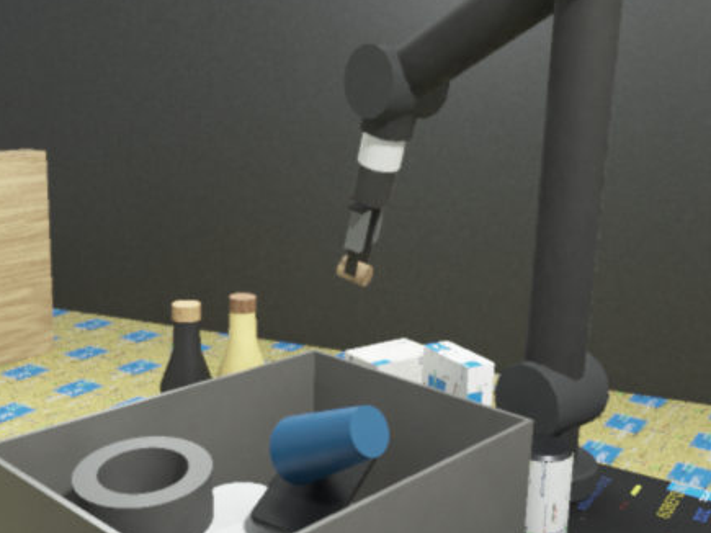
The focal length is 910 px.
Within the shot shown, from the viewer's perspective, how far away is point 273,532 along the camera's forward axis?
33.49 inches

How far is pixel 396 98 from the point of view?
1152 mm

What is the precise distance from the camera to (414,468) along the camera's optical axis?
97.5 centimetres

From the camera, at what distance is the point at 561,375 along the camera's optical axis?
3.430ft

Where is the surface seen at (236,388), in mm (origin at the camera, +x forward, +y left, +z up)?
(977, 127, -130)

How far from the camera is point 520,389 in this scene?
106.0 centimetres

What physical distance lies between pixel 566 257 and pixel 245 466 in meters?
0.428

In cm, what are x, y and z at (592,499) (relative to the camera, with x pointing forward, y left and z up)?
(107.4, -28.4, -27.9)

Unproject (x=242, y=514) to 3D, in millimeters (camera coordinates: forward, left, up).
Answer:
(845, 104, -230)

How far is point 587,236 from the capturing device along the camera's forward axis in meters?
1.013

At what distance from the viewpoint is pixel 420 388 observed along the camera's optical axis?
952 millimetres

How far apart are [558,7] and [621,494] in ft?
1.904

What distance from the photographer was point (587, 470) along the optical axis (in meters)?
1.073

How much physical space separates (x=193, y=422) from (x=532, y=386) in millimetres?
387

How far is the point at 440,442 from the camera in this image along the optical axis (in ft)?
3.097
